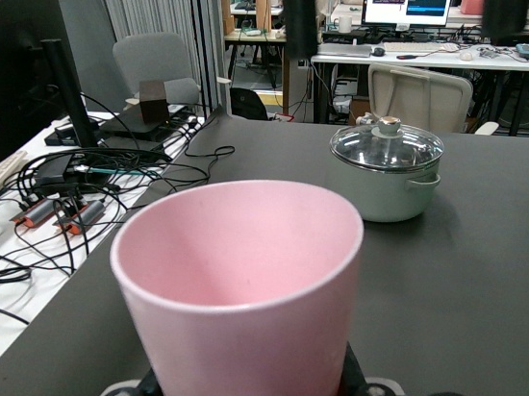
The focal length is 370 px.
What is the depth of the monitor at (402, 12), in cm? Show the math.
Actual size ≈ 52.2 cm
Edge pixels: (363, 12), (447, 12)
Apparent size = 447 - 363 = 84 px
Depth = focal length · actual size / apparent size = 370 · 52.2 / 84 = 229.9 cm
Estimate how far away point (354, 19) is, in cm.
247.6
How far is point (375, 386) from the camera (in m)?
0.116
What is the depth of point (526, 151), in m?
1.096
